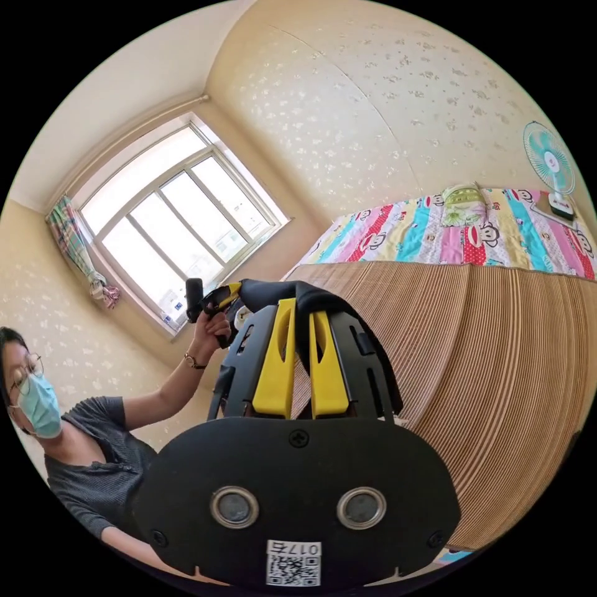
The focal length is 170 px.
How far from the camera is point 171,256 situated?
1.399m

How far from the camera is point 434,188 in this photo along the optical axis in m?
0.769

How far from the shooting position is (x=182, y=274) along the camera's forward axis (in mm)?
1462

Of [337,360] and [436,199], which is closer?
[337,360]

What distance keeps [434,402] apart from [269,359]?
1.447 ft

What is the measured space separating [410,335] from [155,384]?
1.609 m

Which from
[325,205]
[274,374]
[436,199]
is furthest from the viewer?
[325,205]

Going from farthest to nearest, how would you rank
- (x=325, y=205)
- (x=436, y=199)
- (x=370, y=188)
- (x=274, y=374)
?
(x=325, y=205) → (x=370, y=188) → (x=436, y=199) → (x=274, y=374)

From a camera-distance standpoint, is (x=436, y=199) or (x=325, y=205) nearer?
(x=436, y=199)

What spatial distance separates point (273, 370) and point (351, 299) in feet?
2.294

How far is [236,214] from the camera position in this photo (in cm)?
166.6

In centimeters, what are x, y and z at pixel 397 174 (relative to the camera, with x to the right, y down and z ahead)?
(67.8, -90.2, 89.0)

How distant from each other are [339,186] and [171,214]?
1639mm

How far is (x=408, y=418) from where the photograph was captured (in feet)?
1.010

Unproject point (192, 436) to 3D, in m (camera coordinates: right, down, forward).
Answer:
(-0.035, 0.043, 0.041)

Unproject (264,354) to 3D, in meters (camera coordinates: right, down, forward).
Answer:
(-0.016, 0.023, 0.079)

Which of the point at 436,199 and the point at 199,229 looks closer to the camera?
the point at 436,199

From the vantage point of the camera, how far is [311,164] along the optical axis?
1280 mm

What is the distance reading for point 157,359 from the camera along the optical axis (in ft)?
4.146

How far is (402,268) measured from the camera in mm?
647

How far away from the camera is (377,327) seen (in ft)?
1.813

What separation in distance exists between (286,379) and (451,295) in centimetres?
60.7

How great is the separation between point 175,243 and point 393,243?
183.3 centimetres
